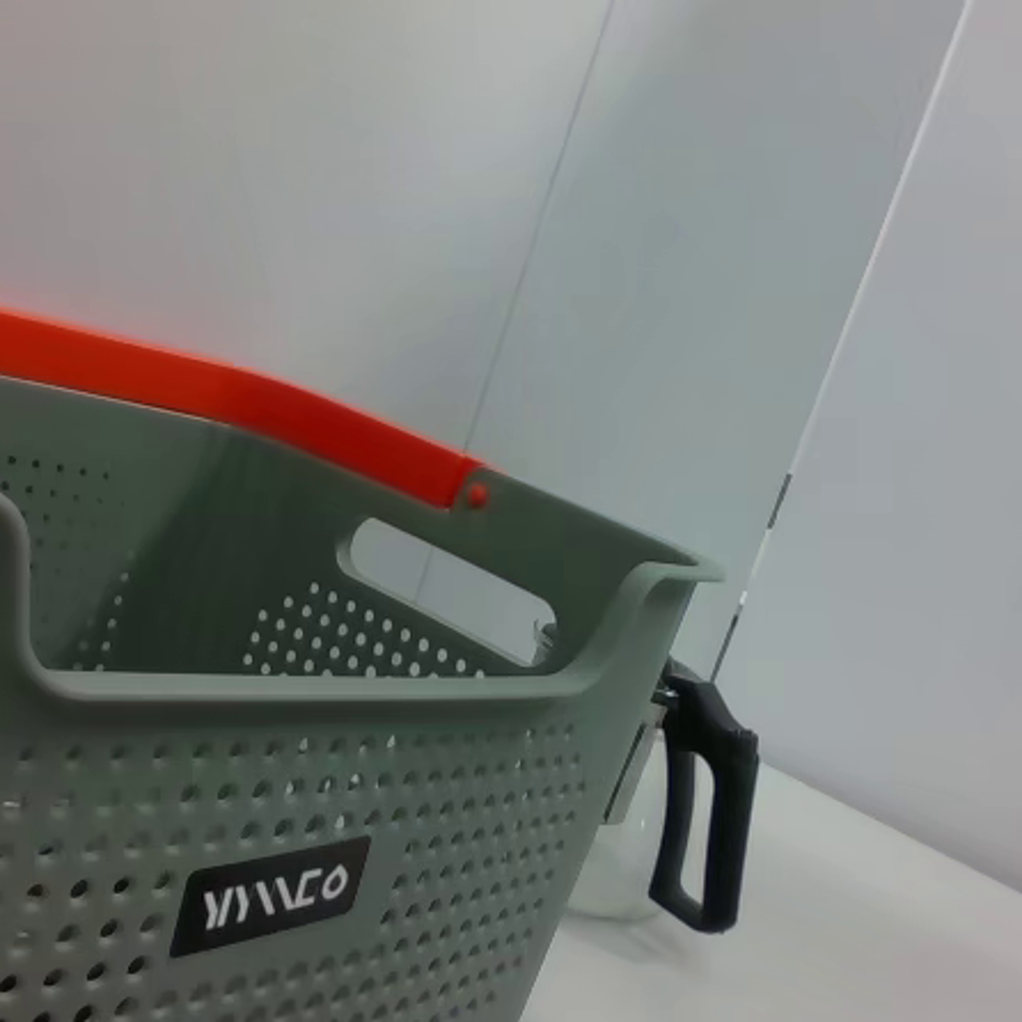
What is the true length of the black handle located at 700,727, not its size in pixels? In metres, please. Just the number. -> 0.109
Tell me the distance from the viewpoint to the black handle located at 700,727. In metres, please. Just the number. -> 0.619
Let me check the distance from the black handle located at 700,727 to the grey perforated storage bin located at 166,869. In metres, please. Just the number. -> 0.360
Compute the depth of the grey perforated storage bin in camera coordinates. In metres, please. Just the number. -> 0.305
